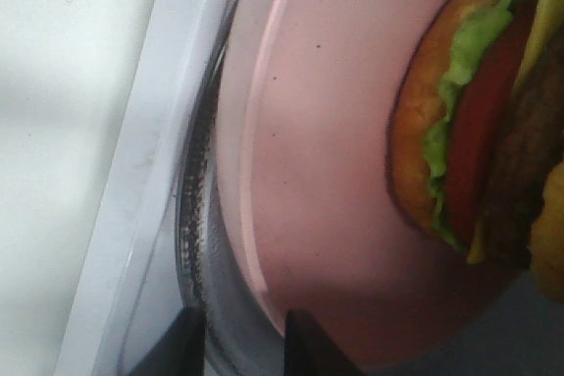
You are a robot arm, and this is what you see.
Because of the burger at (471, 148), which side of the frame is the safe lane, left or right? left
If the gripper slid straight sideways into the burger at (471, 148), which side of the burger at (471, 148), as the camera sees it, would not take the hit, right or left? right
